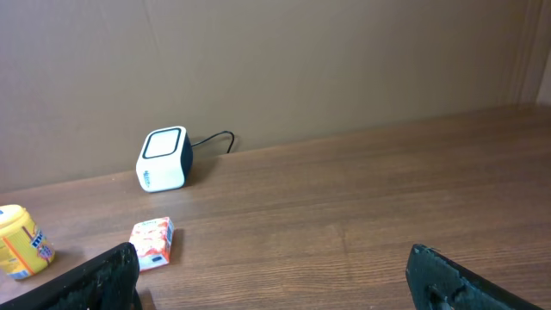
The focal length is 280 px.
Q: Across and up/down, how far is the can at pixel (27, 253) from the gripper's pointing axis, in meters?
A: 0.335 meters to the left, 0.208 meters down
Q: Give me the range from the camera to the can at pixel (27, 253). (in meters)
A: About 0.377 meters
